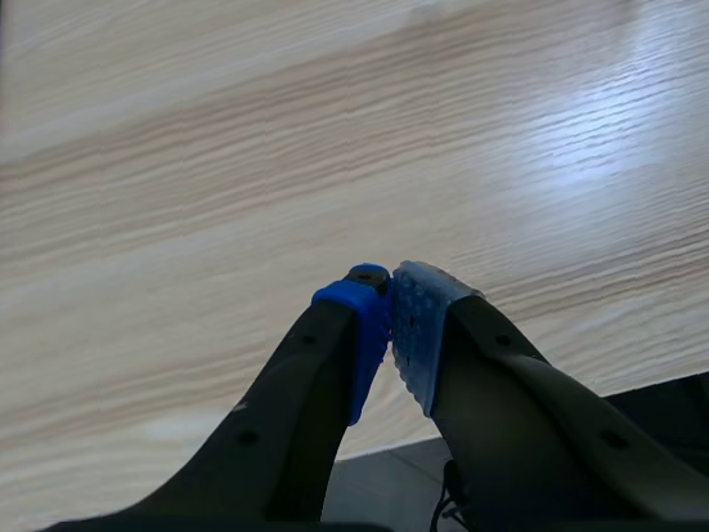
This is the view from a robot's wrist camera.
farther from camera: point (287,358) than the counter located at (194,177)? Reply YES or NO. NO
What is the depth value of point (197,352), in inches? about 9.3 inches
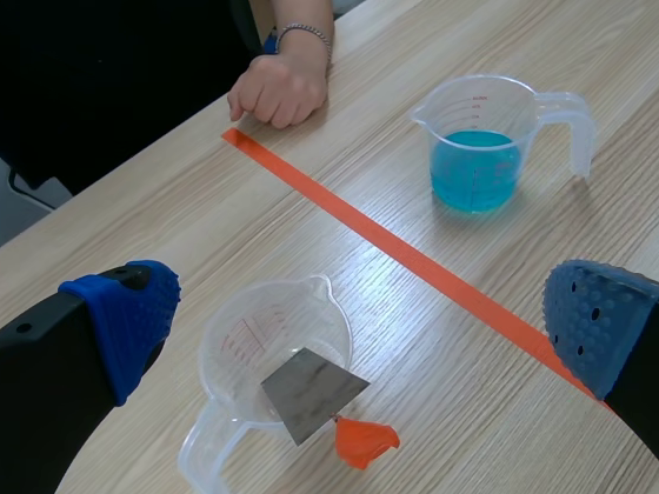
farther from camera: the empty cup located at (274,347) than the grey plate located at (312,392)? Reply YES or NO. YES
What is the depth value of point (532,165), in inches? about 17.2 inches
